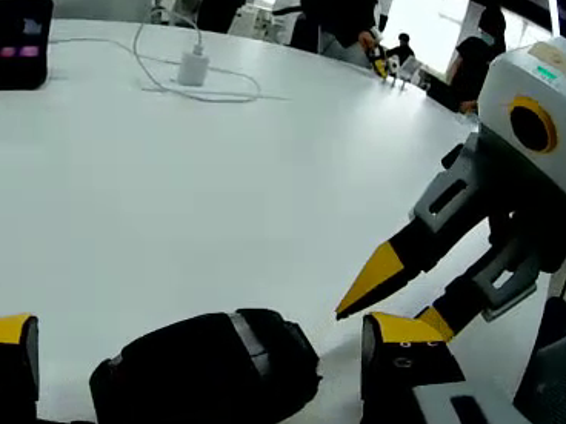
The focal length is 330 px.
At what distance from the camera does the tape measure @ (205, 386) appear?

I'd estimate 8.4 centimetres.

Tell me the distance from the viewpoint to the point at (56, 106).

That's 31.2 centimetres.

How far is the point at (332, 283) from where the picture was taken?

26.3 centimetres, roughly.

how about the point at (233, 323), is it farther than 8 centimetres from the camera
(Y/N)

Y.

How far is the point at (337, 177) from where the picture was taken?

About 41.3 centimetres from the camera.

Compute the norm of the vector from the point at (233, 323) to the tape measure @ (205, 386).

I get 2.3 centimetres.

